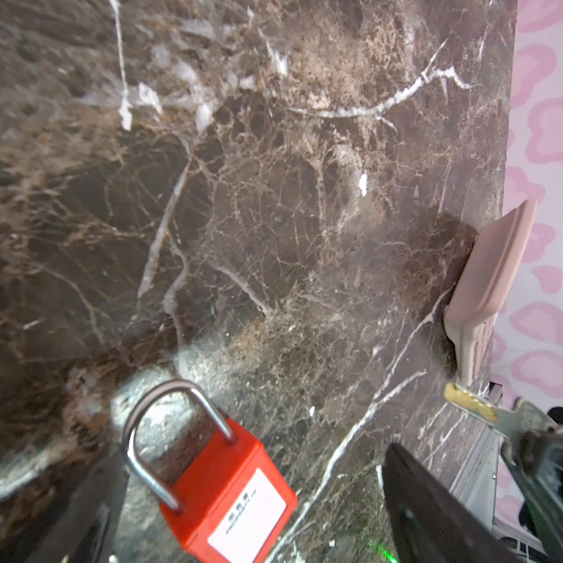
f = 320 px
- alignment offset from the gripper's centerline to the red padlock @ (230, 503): 6 millimetres to the left, 28 millimetres down
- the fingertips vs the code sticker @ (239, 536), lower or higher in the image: Higher
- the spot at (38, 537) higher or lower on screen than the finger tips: Lower
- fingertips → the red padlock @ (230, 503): 29 millimetres
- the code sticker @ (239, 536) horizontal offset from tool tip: 3 millimetres to the left
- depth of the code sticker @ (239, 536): 117 millimetres
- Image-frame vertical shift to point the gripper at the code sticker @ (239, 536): Down
